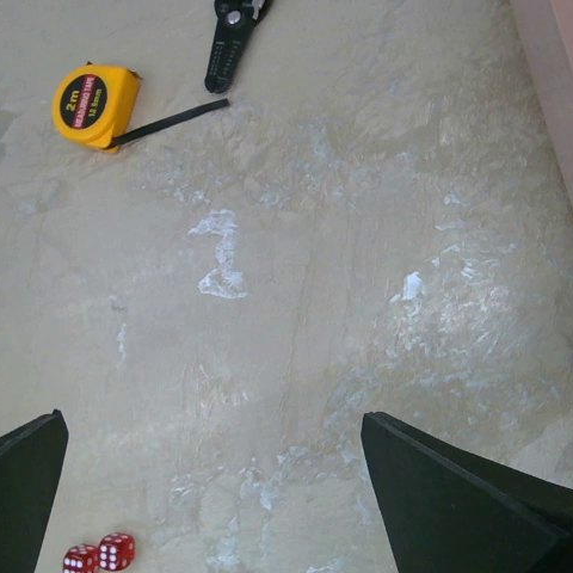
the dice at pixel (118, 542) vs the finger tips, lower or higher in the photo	Lower.
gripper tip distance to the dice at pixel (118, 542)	23.1 centimeters.
